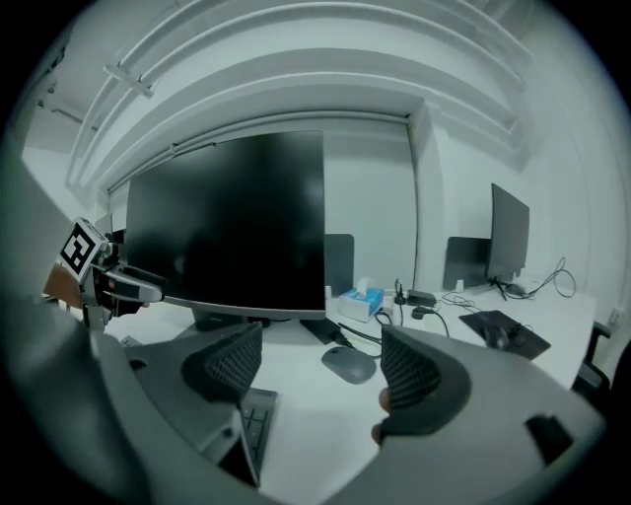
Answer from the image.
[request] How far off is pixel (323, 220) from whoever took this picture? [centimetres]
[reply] 22.9 cm.
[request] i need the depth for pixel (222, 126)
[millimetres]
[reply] 756 mm.
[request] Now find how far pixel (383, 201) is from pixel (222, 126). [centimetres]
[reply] 119.8 cm.
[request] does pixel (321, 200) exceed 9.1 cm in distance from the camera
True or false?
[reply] True.
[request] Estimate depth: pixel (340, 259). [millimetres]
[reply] 560 mm.
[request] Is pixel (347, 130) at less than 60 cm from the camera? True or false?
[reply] False.
